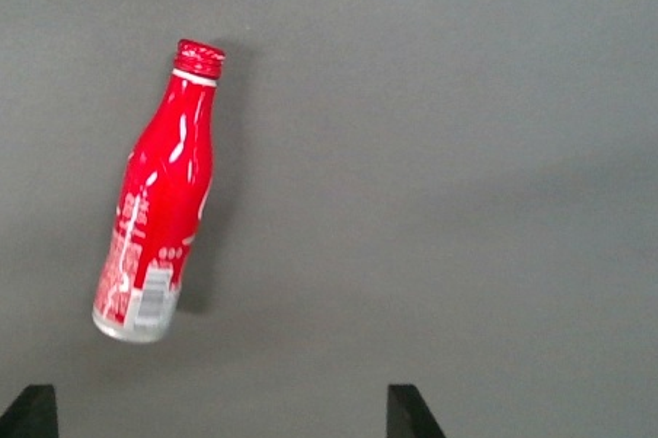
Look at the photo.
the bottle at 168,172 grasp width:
5.1cm
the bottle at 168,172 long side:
18.6cm
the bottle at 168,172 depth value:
32.7cm
